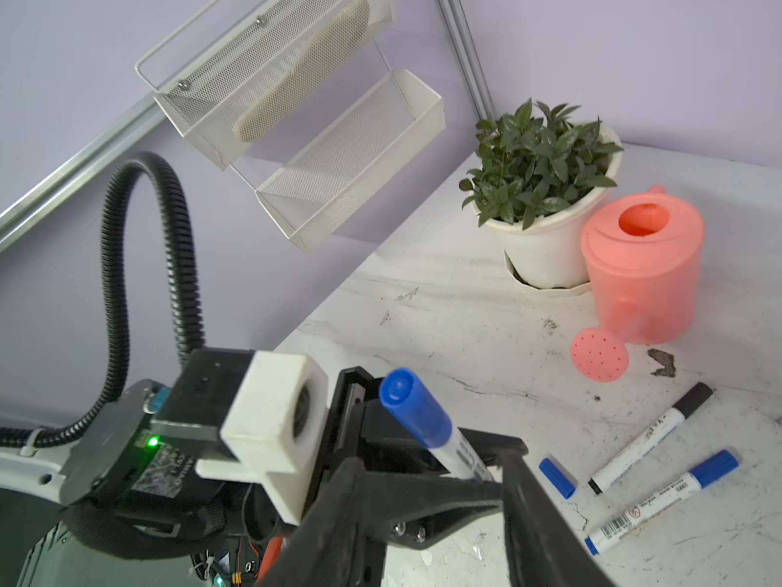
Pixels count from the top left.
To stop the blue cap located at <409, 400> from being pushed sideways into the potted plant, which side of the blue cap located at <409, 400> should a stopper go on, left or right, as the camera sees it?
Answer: right
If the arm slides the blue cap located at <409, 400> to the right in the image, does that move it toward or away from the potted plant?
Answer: toward
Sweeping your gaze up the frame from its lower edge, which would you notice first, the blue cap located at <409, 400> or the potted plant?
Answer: the blue cap
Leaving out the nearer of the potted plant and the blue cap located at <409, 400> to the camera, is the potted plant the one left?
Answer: yes
